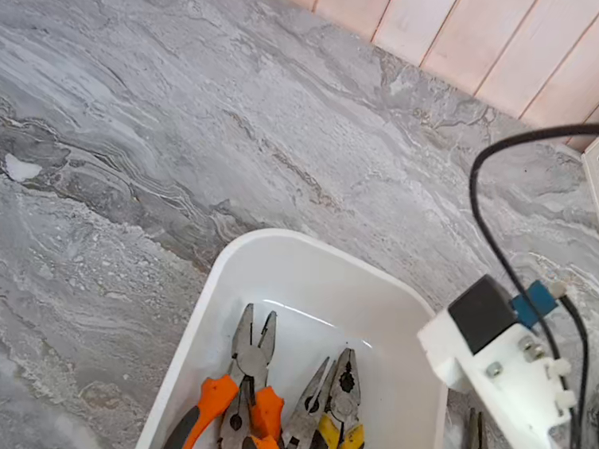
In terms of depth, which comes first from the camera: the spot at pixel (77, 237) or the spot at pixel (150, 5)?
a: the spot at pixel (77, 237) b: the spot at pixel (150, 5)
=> a
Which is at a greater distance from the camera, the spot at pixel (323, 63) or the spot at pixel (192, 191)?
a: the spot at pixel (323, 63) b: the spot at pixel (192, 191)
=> a
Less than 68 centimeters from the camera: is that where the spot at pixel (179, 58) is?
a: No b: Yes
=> b
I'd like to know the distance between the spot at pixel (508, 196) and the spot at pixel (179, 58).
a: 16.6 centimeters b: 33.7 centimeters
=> b
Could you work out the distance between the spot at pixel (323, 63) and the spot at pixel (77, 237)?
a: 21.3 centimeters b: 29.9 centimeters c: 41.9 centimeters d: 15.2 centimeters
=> b
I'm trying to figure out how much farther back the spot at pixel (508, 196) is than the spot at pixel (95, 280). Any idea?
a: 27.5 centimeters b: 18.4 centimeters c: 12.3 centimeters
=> b
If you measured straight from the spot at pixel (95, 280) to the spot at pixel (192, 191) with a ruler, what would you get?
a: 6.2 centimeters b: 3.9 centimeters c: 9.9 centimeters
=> c
